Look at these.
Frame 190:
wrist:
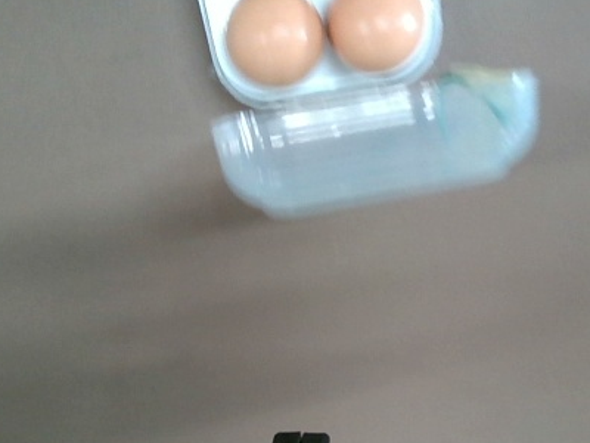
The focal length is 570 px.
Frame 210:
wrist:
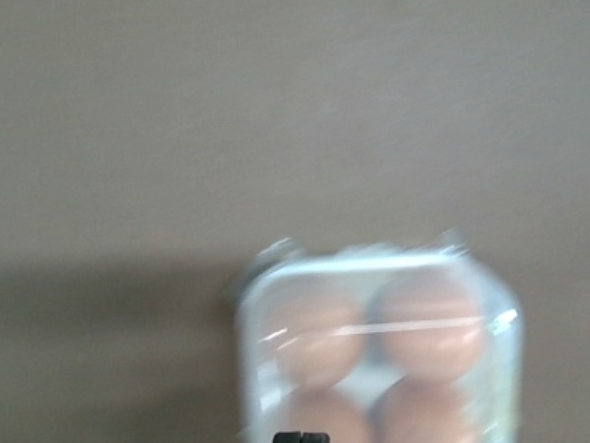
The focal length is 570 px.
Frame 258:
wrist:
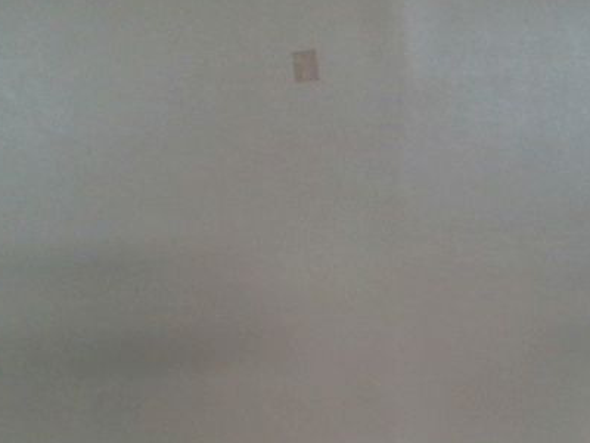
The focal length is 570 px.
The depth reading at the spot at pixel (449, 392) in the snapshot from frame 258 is 610 mm.
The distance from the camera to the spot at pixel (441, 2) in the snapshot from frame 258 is 566 mm.
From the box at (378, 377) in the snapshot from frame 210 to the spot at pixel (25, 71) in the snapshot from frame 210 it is 194 mm.
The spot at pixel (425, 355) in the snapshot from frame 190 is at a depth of 330 mm.
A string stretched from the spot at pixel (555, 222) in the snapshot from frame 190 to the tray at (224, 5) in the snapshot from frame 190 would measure 211 mm.
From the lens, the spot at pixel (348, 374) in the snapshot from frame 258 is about 615 mm away.
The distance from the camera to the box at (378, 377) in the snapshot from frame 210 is 228 mm.
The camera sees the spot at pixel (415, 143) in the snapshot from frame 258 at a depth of 583 mm.
